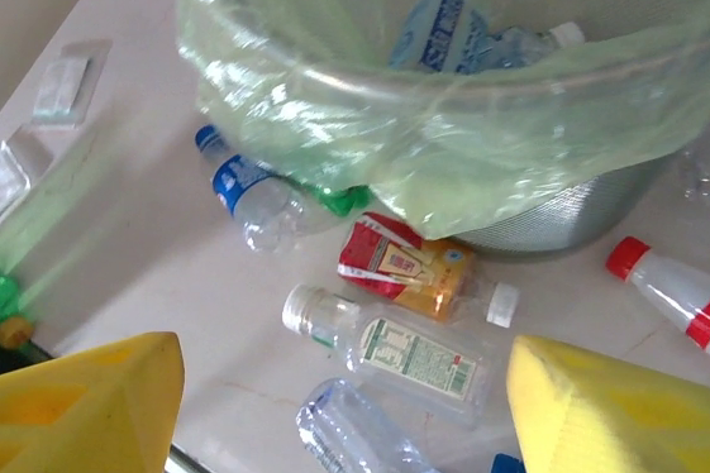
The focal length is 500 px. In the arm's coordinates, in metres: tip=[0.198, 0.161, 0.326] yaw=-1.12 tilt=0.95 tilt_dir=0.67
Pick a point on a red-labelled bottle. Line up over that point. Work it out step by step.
Red-labelled bottle: pixel (705, 306)
Spot straight below the gripper: (460, 402)
Offset right in the image ≈ 0.154 m
Offset up in the image ≈ 0.054 m
Image right, in the arm's axes = (cos(yaw), sin(yaw)) = (cos(-1.12), sin(-1.12)) = (0.436, -0.900)
Image up, in the arm's axes = (-sin(yaw), cos(yaw)) = (0.900, 0.436)
Move = offset right * image right + offset up * image up = 0.154 * (0.436, -0.900) + 0.054 * (0.900, 0.436) = (0.116, -0.115) m
Goal = tip + move = (0.198, 0.161) + (0.116, -0.115) = (0.314, 0.046) m
Distance to move = sqrt(0.116^2 + (-0.115)^2) = 0.163 m
Lined up already (within 0.02 m)? 0.163 >= 0.02, so no
